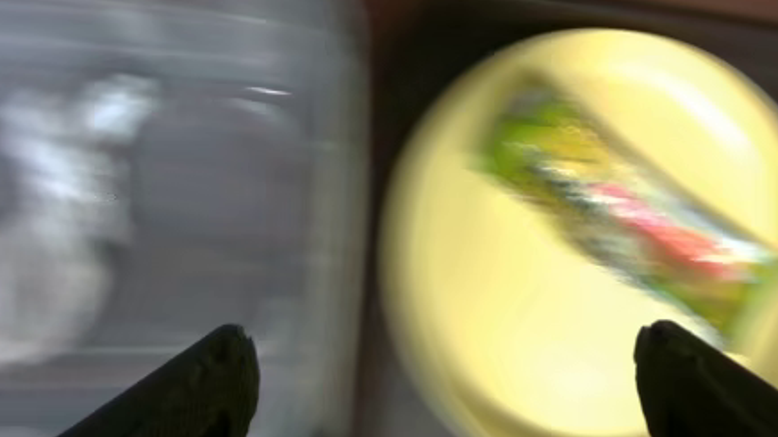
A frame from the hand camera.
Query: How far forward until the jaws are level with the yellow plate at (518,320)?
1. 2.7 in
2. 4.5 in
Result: 2
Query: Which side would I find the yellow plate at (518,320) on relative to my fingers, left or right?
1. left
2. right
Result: 2
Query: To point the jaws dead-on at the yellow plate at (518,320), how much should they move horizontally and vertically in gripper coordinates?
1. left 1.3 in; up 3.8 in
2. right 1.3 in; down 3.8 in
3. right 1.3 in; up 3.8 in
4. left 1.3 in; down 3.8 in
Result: 2
